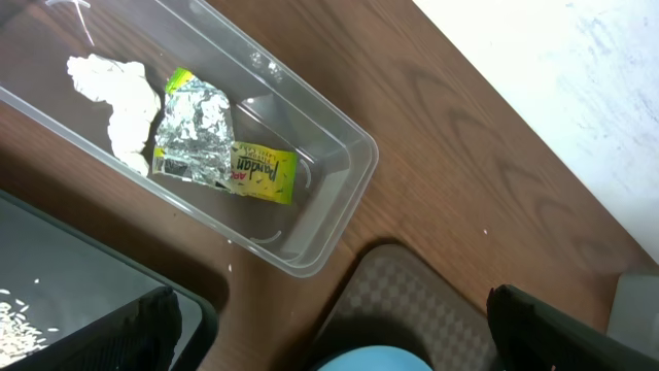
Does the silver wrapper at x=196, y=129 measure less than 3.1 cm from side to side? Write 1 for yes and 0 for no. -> 0
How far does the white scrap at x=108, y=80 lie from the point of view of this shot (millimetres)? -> 262 mm
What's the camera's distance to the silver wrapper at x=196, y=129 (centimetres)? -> 29 cm
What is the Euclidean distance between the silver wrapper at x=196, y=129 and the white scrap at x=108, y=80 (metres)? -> 0.07 m
